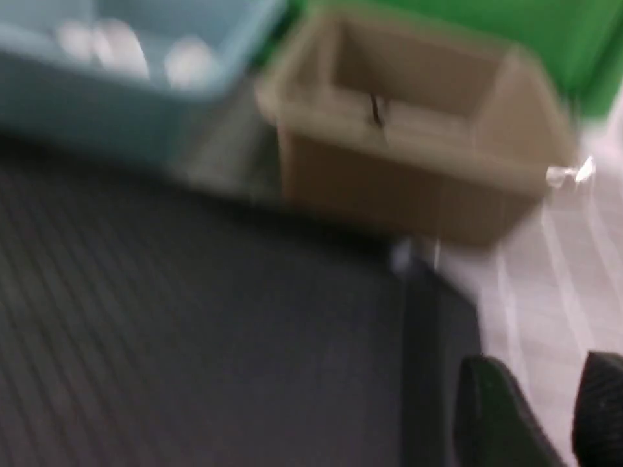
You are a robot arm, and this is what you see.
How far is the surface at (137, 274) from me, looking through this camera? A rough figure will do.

From the lens, the surface at (137, 274) is about 33 cm away.

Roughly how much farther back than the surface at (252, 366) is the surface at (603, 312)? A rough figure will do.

The range offset of the surface at (603, 312) beyond the surface at (252, 366) is 10 cm.

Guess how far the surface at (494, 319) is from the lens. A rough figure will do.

From where the picture was taken, the surface at (494, 319) is about 36 cm away.

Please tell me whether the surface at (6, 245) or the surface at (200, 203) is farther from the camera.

Of the pair the surface at (6, 245) and the surface at (200, 203), the one farther out is the surface at (200, 203).

